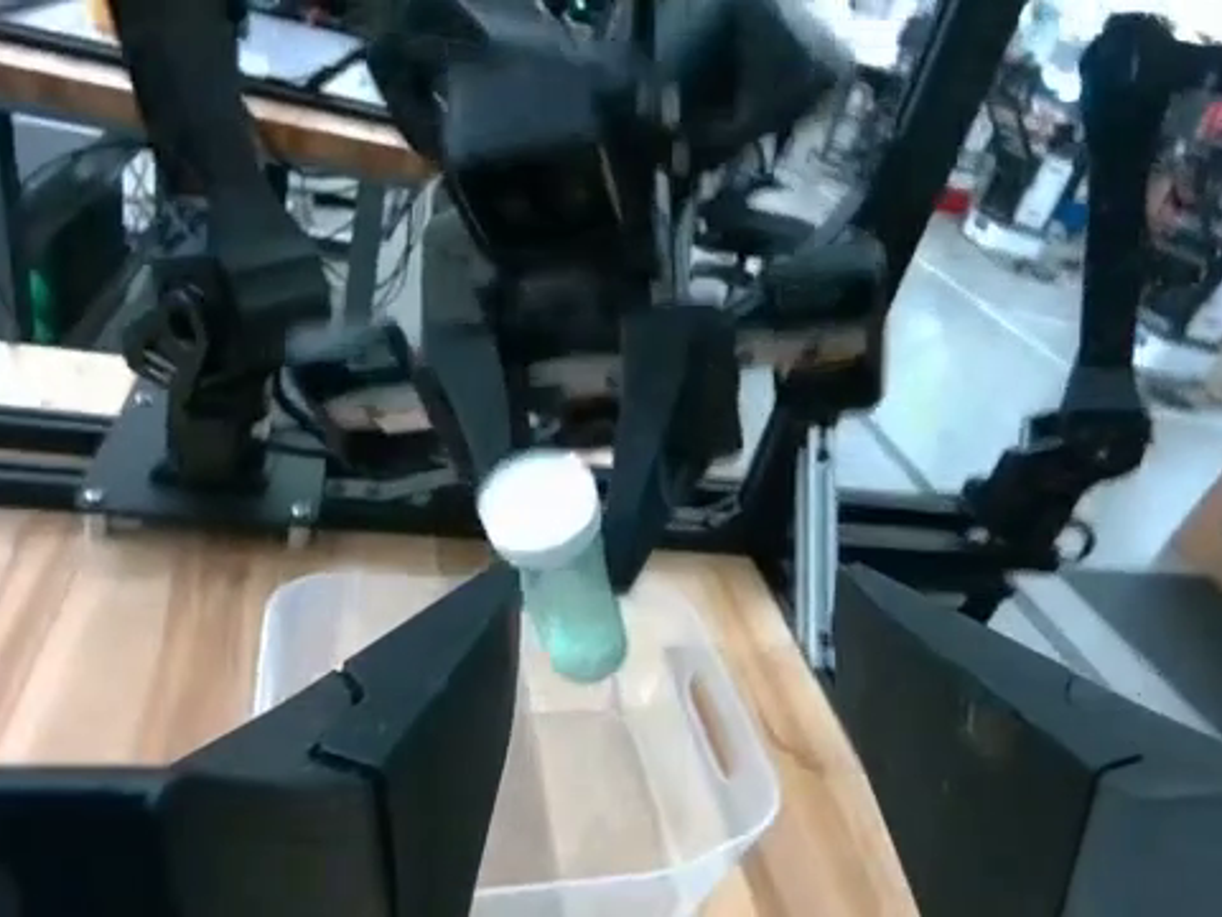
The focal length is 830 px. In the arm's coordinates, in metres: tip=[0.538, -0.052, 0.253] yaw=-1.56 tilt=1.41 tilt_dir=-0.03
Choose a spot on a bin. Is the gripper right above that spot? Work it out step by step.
Bin: pixel (726, 790)
Spot straight below the gripper: below the picture
Gap right in the picture ~ 0.087 m
Gap up in the picture ~ 0.156 m
Picture right, in the arm's axes = (cos(yaw), sin(yaw)) = (cos(-1.56), sin(-1.56)) = (0.011, -1.000)
Picture up, in the arm's axes = (-sin(yaw), cos(yaw)) = (1.000, 0.011)
Move = gap right * picture right + gap up * picture up = 0.087 * (0.011, -1.000) + 0.156 * (1.000, 0.011) = (0.157, -0.085) m
Goal = tip + move = (0.538, -0.052) + (0.157, -0.085) = (0.695, -0.137) m
Distance to move = sqrt(0.157**2 + (-0.085)**2) = 0.179 m
Lined up (within 0.02 m)? 0.179 >= 0.02, so no
